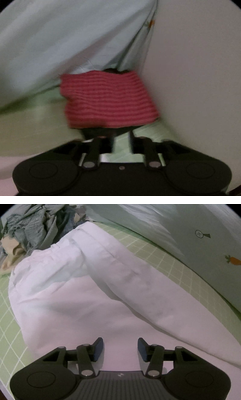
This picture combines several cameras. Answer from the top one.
> Judging by the image, how wide do you think the folded red striped cloth at pixel 108,99 is? In cm, please. No need to be exact.
about 25 centimetres
> I want to know how far the folded red striped cloth at pixel 108,99 is from the camera. In cm, please. No need to be exact.
about 30 centimetres
